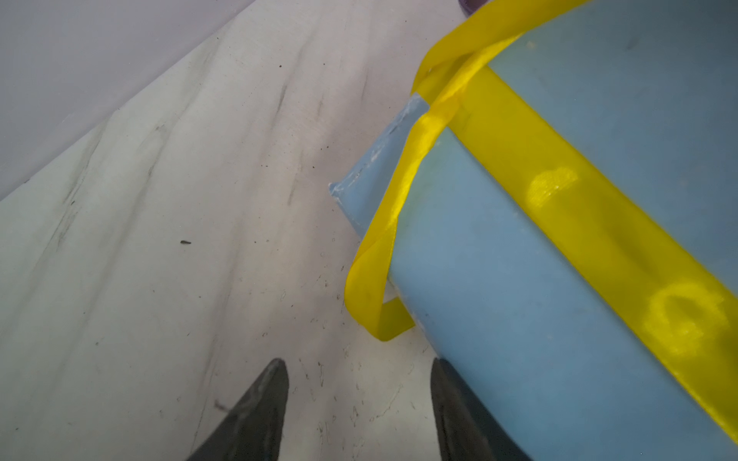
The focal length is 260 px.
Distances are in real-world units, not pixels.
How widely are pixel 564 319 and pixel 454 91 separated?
7.6 cm

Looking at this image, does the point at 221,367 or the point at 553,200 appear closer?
the point at 553,200

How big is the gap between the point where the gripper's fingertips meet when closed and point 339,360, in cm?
6.5

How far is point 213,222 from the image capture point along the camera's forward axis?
18.9 centimetres

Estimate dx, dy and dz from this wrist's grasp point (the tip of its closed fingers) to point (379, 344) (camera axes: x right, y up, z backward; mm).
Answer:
(10, -16, -60)

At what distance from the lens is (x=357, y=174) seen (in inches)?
4.28

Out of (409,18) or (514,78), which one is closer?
(514,78)

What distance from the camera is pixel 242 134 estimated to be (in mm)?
215

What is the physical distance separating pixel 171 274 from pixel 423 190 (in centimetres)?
18.0

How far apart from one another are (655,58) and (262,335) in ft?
0.69

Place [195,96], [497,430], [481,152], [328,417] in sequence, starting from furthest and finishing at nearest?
[195,96] → [328,417] → [481,152] → [497,430]

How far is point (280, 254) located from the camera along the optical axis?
0.18m

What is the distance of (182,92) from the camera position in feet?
0.77

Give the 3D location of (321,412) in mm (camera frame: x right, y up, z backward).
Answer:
(-23, -98, -146)

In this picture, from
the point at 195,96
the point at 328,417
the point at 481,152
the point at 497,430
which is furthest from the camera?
the point at 195,96

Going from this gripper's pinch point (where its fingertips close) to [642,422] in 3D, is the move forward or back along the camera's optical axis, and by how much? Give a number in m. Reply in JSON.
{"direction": "back", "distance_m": 0.026}

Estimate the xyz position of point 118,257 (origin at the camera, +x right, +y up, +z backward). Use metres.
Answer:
(-0.175, -0.021, -0.185)

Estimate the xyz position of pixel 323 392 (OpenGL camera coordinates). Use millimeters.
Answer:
(-23, -89, -149)

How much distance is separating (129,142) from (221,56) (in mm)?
110

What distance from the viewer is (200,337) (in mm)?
163

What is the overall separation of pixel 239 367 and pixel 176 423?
0.140 ft

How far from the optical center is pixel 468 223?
90 mm

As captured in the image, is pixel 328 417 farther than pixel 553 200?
Yes

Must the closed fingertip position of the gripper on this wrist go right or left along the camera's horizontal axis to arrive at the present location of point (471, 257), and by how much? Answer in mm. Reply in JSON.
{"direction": "right", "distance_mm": 37}

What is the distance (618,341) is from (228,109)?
273mm

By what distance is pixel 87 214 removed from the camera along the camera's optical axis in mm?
198

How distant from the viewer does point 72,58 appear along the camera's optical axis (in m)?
0.22
